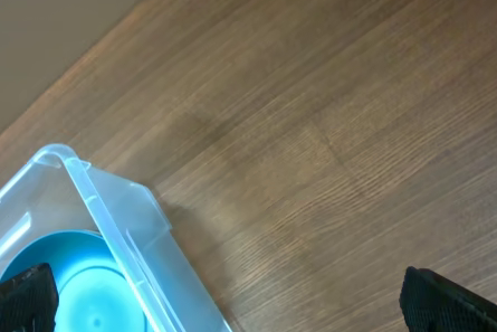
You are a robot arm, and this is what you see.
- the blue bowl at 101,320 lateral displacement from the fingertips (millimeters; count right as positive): -145
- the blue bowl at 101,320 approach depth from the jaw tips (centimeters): 20
